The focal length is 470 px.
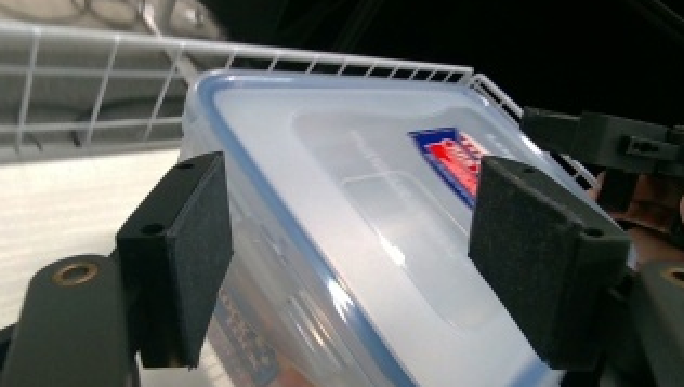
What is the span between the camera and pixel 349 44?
1601 mm

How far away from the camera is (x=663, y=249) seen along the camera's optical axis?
27.8 cm

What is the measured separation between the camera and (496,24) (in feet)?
4.19

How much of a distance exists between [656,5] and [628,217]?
984 mm

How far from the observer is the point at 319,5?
5.453ft

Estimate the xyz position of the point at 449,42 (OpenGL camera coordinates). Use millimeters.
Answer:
(309, 440, -1387)

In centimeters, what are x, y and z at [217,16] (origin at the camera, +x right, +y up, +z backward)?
(-50.4, 71.6, -188.1)

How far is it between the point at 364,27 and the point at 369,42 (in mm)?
51

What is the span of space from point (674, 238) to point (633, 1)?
100.3cm

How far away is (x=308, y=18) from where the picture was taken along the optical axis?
5.583ft

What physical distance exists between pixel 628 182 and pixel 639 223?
0.105ft

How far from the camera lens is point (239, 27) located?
1.85 meters

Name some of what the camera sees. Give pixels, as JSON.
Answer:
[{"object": "container", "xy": [371, 234]}]

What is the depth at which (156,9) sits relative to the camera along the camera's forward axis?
1802 mm

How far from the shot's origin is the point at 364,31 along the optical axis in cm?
155.1
